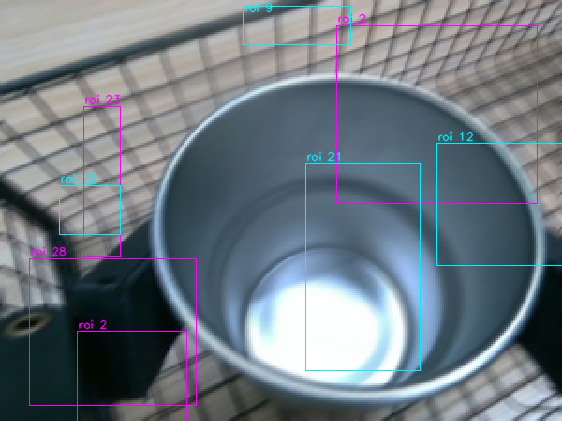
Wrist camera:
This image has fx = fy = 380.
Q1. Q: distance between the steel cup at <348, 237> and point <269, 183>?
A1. 31 millimeters

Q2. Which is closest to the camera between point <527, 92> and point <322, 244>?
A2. Point <322, 244>

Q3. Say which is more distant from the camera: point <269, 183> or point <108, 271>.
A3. Point <269, 183>

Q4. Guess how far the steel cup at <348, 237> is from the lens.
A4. 112 millimeters

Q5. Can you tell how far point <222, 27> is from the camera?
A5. 119 millimeters

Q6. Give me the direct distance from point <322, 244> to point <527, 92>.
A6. 164 millimeters

